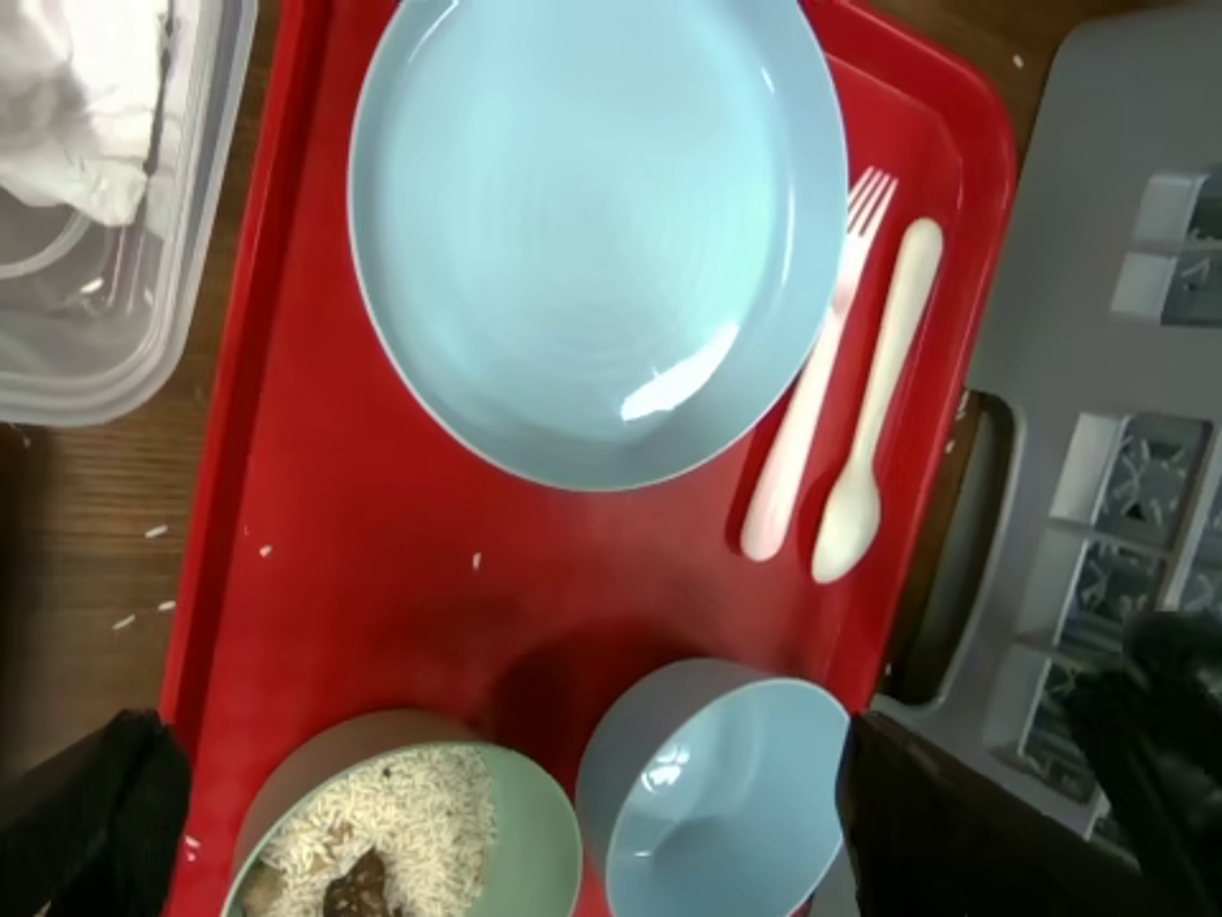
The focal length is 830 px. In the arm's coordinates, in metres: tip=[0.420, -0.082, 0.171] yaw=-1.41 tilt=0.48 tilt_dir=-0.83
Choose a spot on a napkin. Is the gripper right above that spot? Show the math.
Napkin: pixel (54, 103)
Where the gripper would land: (277, 463)
Offset right in the picture ≈ -0.052 m
Offset up in the picture ≈ 0.094 m
Picture right, in the arm's axes = (cos(yaw), sin(yaw)) = (cos(-1.41), sin(-1.41)) = (0.160, -0.987)
Picture up, in the arm's axes = (-sin(yaw), cos(yaw)) = (0.987, 0.160)
Move = offset right × picture right + offset up × picture up = -0.052 × (0.160, -0.987) + 0.094 × (0.987, 0.160) = (0.084, 0.066) m
New position = tip + move = (0.420, -0.082) + (0.084, 0.066) = (0.504, -0.016) m
Length of the move = √(0.084² + 0.066²) = 0.107 m
Lined up (within 0.02 m)? 0.107 ≥ 0.02, so no
